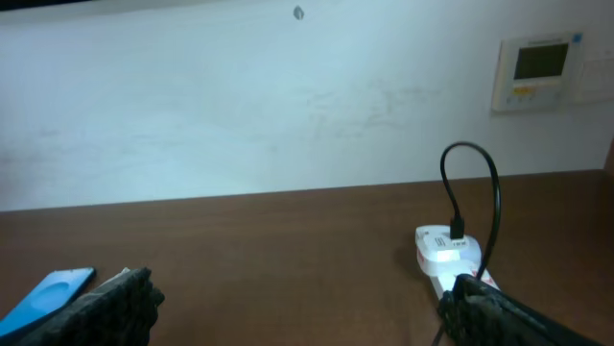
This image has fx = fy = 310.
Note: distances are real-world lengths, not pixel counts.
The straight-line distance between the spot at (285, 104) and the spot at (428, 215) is 32.7 cm.
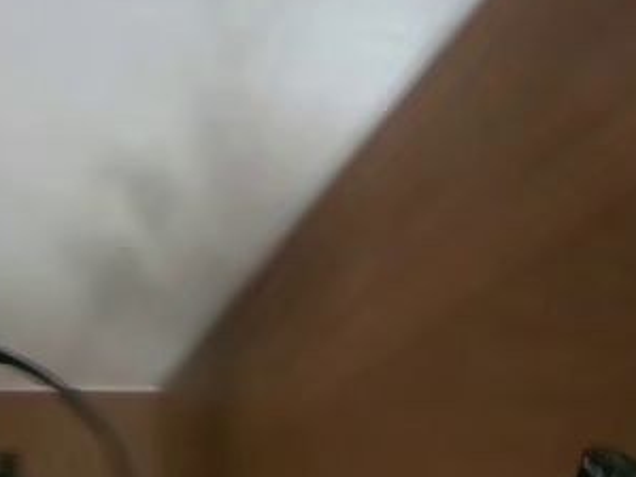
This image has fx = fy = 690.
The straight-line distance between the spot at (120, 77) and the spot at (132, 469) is 63.7 cm.
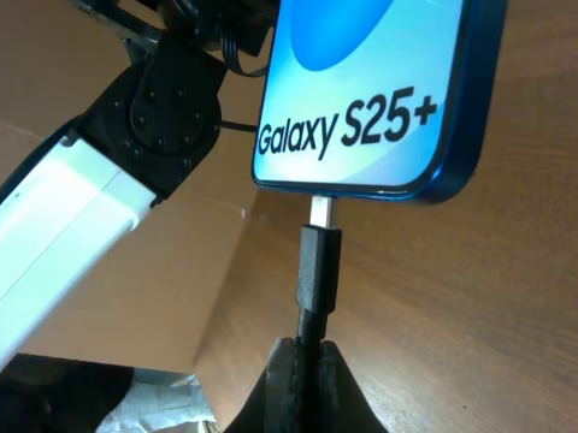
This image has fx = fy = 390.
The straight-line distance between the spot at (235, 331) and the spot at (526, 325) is 58.1 cm.
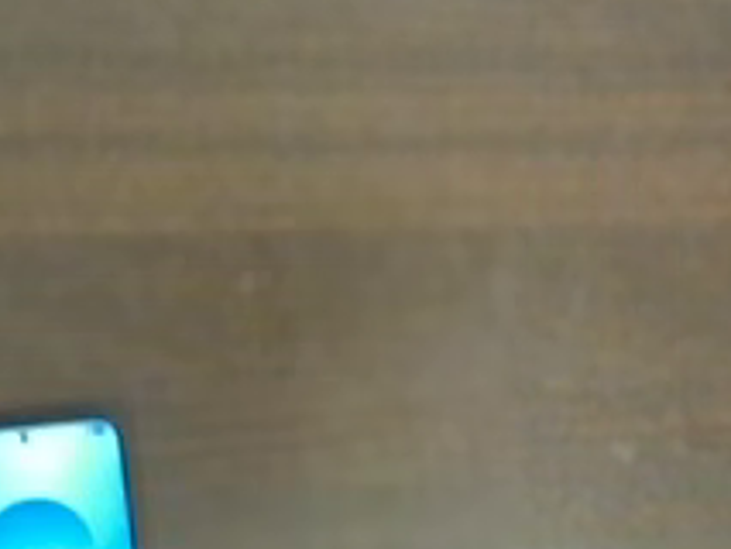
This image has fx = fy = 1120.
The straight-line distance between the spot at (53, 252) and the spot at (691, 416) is 29.2 cm.
